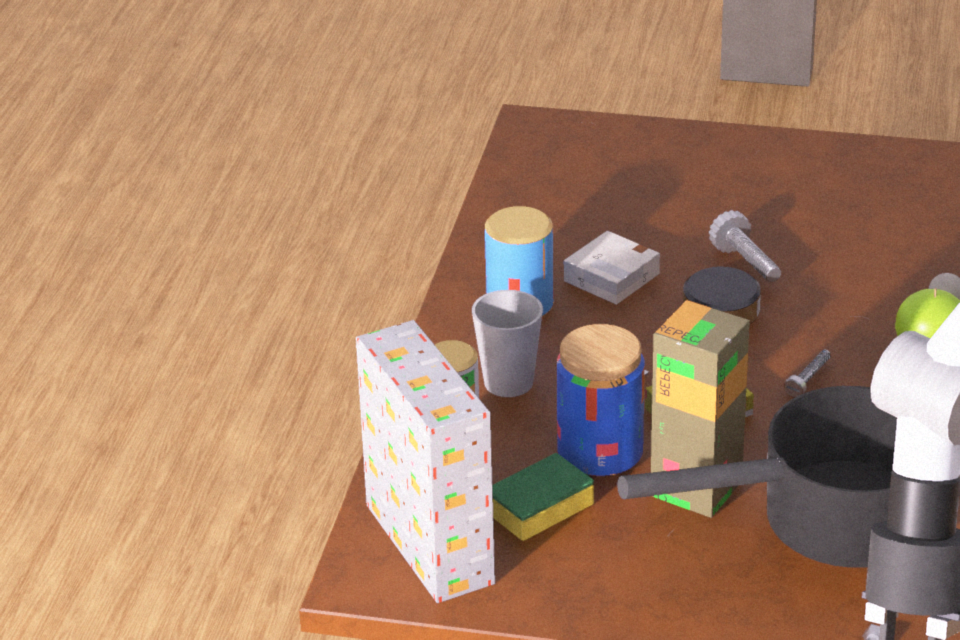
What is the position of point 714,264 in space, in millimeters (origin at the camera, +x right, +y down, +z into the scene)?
(268, -63, 2832)

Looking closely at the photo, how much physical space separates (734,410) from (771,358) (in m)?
0.26

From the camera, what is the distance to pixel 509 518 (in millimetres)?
2439

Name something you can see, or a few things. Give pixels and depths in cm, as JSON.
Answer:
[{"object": "bolt", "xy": [737, 238], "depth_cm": 281.8}, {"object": "jar", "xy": [600, 399], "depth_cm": 245.6}]

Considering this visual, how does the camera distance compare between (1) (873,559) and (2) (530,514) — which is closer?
(1) (873,559)

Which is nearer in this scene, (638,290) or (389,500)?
(389,500)

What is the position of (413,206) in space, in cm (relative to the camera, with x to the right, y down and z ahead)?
(-11.5, -19.6, 427.6)

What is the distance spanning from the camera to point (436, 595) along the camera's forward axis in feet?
7.74

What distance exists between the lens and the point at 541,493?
244.8 centimetres

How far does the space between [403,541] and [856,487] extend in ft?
1.51

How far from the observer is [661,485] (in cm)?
232.4

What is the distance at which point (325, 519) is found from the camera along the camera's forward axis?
3.58 metres

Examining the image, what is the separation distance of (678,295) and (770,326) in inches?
4.57

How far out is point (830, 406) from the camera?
2.48 metres

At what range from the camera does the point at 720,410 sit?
2.40 meters

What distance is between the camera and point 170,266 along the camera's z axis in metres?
4.14

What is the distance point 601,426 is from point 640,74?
224.1cm

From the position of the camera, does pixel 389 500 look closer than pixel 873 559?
No
